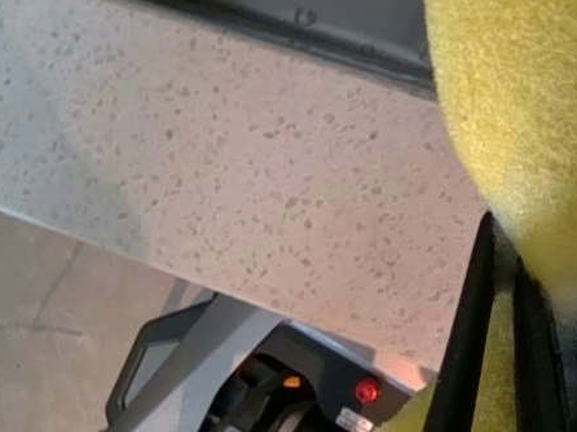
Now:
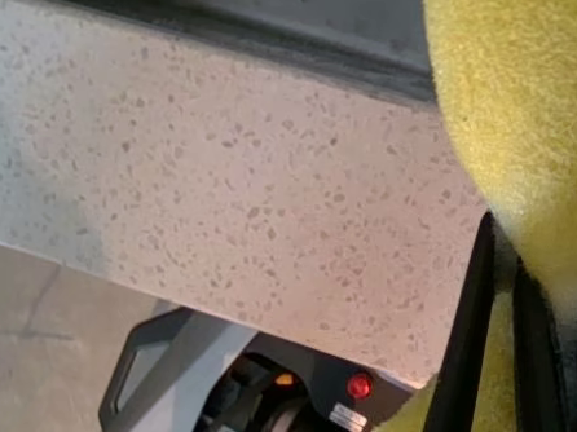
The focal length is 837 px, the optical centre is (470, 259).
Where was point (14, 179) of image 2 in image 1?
[59, 162]
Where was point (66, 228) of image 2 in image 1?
[107, 211]
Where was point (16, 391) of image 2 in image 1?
[22, 384]
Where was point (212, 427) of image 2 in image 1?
[218, 427]
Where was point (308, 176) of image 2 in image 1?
[347, 169]
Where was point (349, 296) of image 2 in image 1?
[382, 288]
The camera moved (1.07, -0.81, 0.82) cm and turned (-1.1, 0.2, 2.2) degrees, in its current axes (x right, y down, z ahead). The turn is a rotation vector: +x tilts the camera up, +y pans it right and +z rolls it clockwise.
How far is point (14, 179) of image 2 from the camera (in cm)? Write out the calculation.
Same point in image 1: (59, 162)
Lens distortion: small
Without the rotation = (59, 162) rotated by (1.1, -0.2, -2.2) degrees = (51, 161)
Shift in x = 51 − 14 = 37 px
Pixels from centre = 51 − 470 = -419 px
Depth = (focal length × move right − pixels from centre × move ahead) / shift = (837 × 1.07 − (-419) × 0.82) / 37 = (895.59 − (-343.58)) / 37 = 1239.17 / 37 = 33.5 cm
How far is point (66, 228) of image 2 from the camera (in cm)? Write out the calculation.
Same point in image 1: (107, 211)
Lens distortion: small
Without the rotation = (107, 211) rotated by (1.1, -0.2, -2.2) degrees = (101, 209)
Shift in x = 101 − 66 = 35 px
Pixels from centre = 101 − 470 = -369 px
Depth = (focal length × move right − pixels from centre × move ahead) / shift = (837 × 1.07 − (-369) × 0.82) / 35 = (895.59 − (-302.58)) / 35 = 1198.17 / 35 = 34.2 cm
